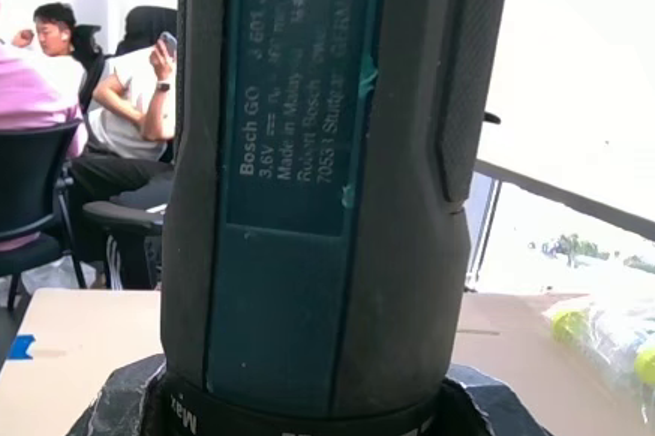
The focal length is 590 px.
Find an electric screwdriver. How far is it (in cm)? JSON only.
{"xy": [315, 234], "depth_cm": 6.2}
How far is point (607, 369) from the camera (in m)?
0.535
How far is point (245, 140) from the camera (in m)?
0.061
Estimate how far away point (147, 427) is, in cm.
6.9
